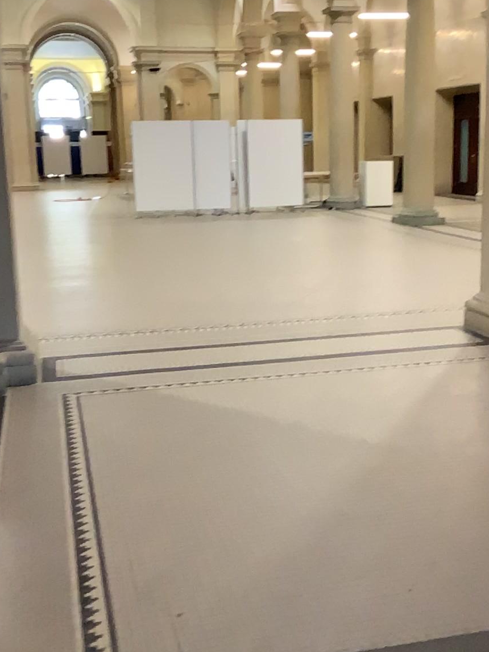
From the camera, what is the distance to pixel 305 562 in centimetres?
325

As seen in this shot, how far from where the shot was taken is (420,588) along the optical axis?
3.03 meters

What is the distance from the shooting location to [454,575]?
3117 mm

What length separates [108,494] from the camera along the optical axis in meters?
3.93

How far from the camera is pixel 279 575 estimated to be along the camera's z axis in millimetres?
3158

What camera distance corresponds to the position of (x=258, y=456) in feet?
14.3

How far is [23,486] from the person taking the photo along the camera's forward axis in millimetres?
4084

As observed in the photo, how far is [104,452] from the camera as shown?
14.8ft

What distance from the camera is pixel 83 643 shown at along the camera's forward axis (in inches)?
110
